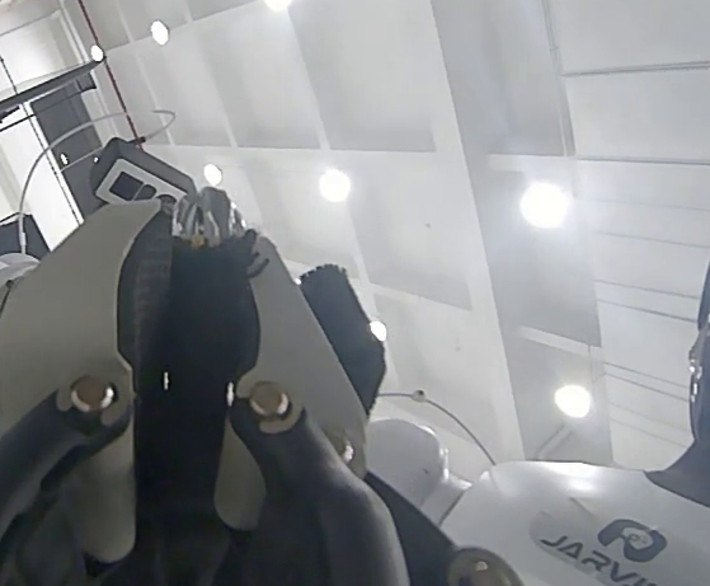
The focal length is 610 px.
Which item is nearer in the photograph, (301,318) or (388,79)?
(301,318)

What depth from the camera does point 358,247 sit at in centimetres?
532.9

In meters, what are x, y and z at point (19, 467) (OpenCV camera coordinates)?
(-0.042, 0.023, 0.071)

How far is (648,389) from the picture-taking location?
4.30 m

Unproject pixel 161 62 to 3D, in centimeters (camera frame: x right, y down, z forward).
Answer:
(-192.2, -241.4, 600.2)

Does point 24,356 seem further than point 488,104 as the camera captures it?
No

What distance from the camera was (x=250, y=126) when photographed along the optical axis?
5.55m

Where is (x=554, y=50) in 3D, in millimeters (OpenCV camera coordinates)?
(1045, -1302, 3631)

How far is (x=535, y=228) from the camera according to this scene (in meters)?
4.30

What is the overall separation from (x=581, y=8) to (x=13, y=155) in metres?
5.10

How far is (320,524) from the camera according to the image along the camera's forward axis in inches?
3.11

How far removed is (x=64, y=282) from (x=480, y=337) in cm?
482.6

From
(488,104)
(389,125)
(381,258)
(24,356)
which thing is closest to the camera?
(24,356)

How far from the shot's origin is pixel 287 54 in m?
4.85

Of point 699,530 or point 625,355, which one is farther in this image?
point 625,355

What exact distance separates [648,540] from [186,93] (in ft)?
20.42

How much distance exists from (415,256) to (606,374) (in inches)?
56.08

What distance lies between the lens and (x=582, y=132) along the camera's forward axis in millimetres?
3793

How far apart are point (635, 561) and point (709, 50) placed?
336.4 cm

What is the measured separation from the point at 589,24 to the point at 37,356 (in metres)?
3.84

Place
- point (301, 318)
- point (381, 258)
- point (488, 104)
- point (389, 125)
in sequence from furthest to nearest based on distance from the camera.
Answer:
1. point (381, 258)
2. point (389, 125)
3. point (488, 104)
4. point (301, 318)

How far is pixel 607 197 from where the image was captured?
12.730 feet

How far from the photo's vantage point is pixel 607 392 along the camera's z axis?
14.793ft
